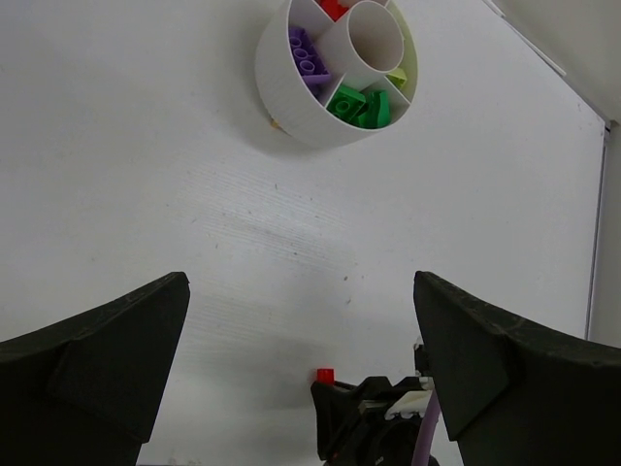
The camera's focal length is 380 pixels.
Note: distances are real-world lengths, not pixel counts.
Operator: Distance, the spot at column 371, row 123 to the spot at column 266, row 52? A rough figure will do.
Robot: Approximately 12 centimetres.
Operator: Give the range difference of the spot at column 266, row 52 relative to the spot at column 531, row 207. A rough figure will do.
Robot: Close to -30 centimetres.
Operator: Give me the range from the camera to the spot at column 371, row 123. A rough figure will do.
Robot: 37 centimetres, roughly.
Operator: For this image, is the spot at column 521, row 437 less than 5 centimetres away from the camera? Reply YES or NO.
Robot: NO
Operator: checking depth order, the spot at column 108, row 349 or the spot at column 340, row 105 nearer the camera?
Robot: The spot at column 108, row 349 is nearer.
